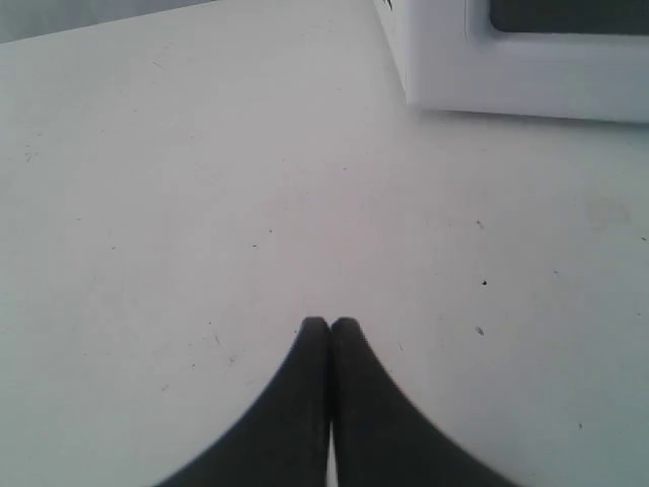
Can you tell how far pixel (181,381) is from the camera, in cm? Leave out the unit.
26.6

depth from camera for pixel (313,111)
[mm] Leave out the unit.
460

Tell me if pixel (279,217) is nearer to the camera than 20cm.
No.

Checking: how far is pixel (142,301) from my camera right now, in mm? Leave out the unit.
317

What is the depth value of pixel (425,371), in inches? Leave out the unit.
9.8

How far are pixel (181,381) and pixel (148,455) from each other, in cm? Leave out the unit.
3.7

